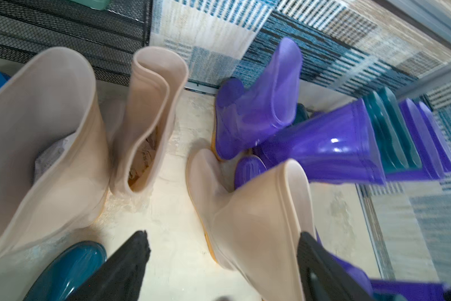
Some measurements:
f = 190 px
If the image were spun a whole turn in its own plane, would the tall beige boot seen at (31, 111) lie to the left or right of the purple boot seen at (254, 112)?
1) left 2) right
1) left
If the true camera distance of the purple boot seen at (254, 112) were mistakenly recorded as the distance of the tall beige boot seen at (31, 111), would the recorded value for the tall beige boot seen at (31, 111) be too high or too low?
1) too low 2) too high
2) too high
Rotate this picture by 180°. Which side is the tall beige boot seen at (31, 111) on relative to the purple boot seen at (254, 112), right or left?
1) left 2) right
2) right
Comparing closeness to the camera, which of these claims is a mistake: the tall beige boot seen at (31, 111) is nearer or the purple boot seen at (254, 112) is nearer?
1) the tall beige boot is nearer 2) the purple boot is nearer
2) the purple boot is nearer
